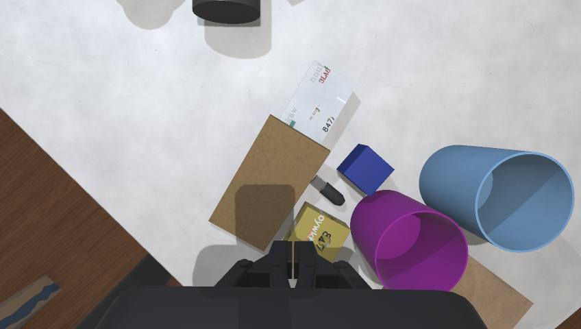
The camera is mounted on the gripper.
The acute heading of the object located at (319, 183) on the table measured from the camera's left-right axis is 40 degrees.
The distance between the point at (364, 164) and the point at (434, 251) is 12 cm.
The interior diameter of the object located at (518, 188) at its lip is 8 cm.
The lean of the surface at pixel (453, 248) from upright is 0 degrees.
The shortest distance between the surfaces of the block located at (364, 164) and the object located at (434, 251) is 1 cm.
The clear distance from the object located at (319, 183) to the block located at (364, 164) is 2 cm.
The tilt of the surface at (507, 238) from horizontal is 90 degrees.
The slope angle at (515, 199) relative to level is 90 degrees.
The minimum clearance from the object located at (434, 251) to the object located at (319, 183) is 2 cm.
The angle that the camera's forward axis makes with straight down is 8 degrees.
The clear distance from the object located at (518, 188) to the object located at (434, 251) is 1 cm.
